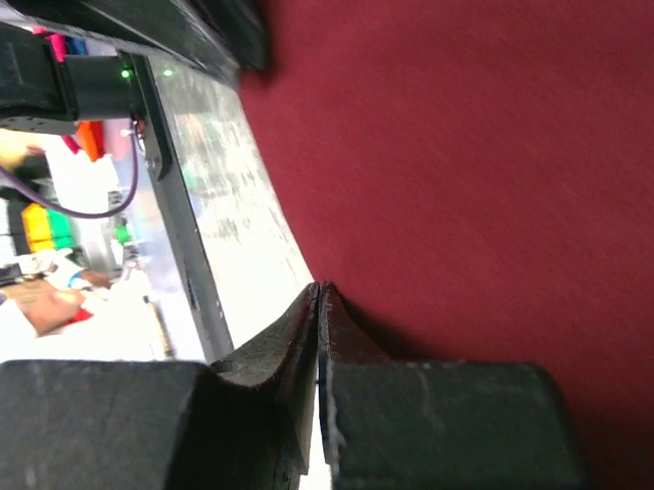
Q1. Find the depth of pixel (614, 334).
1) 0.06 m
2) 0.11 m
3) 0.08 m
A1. 3)

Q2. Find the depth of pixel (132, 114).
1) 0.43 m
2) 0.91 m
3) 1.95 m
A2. 1)

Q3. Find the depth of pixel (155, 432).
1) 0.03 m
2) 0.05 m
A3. 1)

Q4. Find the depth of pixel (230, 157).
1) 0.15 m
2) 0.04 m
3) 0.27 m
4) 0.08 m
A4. 3)

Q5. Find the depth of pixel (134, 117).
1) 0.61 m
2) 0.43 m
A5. 2)

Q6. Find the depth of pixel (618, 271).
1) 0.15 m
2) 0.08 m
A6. 2)

